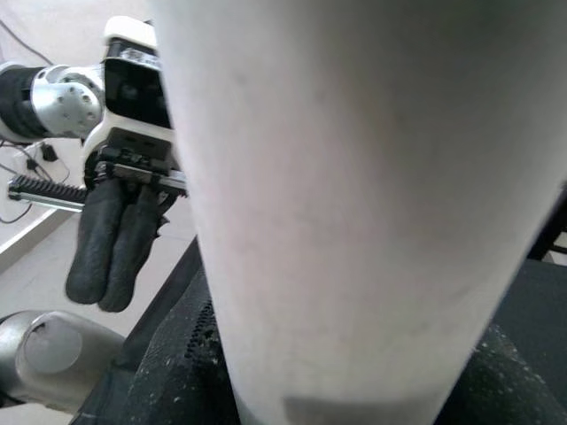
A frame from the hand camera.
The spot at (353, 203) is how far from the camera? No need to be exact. 5 cm
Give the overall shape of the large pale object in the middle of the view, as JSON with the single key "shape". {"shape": "tapered cylinder, narrower at the bottom"}
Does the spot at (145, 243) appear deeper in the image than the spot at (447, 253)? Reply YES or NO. YES
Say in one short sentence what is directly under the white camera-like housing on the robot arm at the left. A gripper with two dark, padded fingers is under it.
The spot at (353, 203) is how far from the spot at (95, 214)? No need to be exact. 17 cm
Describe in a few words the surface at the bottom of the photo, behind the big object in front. a dark surface with pale specks
